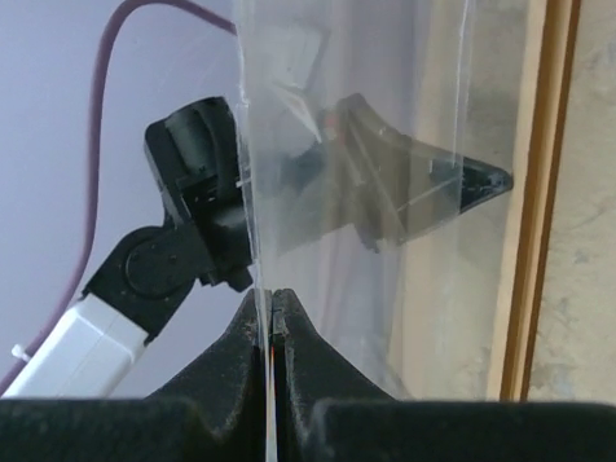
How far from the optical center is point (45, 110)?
46.7 cm

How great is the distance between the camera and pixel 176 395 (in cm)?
7.9

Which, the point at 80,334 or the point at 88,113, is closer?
the point at 80,334

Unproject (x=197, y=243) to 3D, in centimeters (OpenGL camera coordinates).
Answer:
(-7.4, -0.9, -37.0)

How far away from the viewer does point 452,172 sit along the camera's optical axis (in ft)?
1.243

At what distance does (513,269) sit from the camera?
38.8cm

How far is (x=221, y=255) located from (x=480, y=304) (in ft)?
0.698

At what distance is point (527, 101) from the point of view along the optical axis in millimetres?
369

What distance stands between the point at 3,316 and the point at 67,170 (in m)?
0.161

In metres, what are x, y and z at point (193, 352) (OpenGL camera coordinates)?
(-0.128, -0.136, -0.618)

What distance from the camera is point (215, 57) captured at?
0.498 meters

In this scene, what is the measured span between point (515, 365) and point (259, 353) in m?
0.362

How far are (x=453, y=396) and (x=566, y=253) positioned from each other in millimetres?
195

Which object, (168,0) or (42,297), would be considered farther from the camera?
(42,297)

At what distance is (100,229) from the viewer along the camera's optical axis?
0.522 meters

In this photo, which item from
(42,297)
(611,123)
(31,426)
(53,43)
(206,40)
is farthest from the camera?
(42,297)

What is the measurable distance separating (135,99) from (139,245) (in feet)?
0.599

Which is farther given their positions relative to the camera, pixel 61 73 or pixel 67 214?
pixel 67 214

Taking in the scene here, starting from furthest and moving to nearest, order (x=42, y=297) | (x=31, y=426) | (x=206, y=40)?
(x=42, y=297)
(x=206, y=40)
(x=31, y=426)

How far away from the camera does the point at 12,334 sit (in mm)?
533

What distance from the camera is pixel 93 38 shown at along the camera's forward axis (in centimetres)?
45.8

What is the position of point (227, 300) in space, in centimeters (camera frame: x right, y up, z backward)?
(-8.9, -7.6, -60.6)
